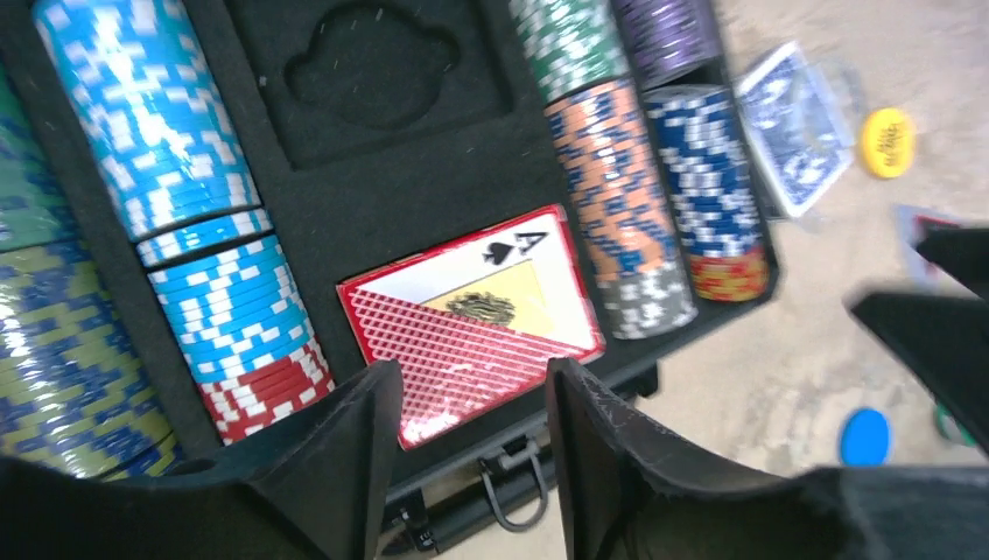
> How far are the gripper fingertips from the yellow button, in millimetres? Format: JSON
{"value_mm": 380}
